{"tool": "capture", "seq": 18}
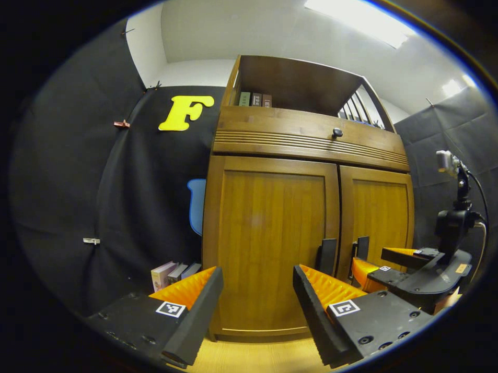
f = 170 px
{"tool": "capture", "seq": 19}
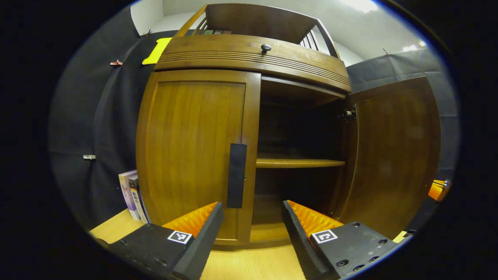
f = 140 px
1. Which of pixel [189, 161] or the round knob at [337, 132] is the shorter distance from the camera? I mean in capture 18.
The round knob at [337, 132]
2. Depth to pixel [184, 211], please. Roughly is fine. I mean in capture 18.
73 centimeters
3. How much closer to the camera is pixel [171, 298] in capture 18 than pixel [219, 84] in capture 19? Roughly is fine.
20 centimeters
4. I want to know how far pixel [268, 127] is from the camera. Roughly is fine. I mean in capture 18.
37 centimeters
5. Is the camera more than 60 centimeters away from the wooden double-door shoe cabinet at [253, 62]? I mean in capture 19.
No
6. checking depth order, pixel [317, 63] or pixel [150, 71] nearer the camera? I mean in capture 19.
Pixel [317, 63]
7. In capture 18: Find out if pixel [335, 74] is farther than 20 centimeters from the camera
Yes
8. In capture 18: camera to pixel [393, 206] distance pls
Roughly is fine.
32 centimeters
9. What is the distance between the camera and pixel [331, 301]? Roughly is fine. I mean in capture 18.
7 centimeters
